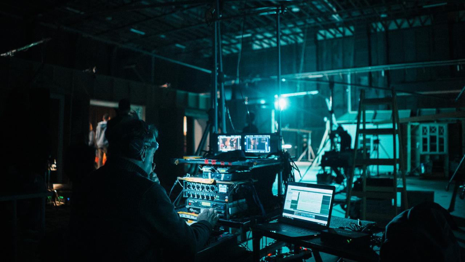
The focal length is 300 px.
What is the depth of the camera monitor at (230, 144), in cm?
310.9
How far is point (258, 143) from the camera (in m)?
2.96
